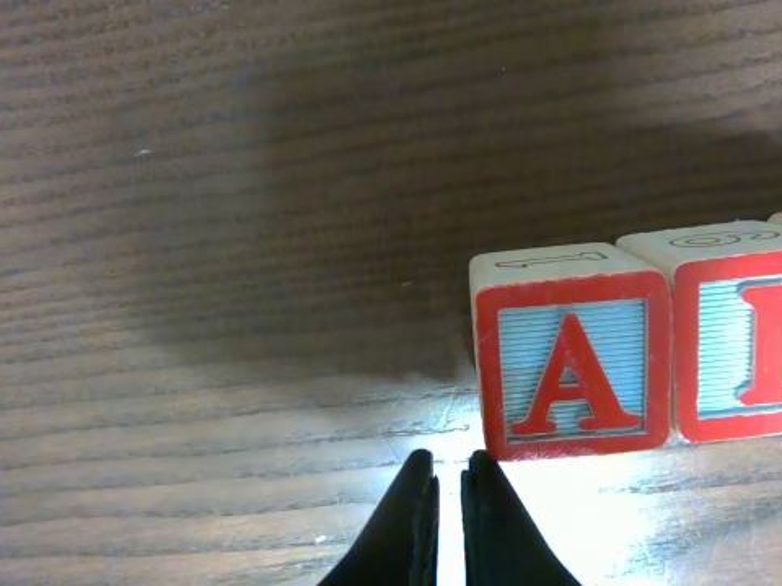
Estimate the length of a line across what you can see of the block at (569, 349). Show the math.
Actual size ≈ 3.0 cm
Opposite edges: (476, 357), (670, 342)
Size in pixels = sqrt((670 - 476)^2 + (357 - 342)^2) = 195 px
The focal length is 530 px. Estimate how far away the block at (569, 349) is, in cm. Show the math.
Depth = focal length * actual size / size in pixels = 530 * 3.0 / 195 = 8.2 cm
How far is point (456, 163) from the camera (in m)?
0.105
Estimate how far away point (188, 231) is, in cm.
10.8
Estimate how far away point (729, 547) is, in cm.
12.5
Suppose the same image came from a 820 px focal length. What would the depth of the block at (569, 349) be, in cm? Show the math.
Depth = focal length * actual size / size in pixels = 820 * 3.0 / 195 = 12.6 cm
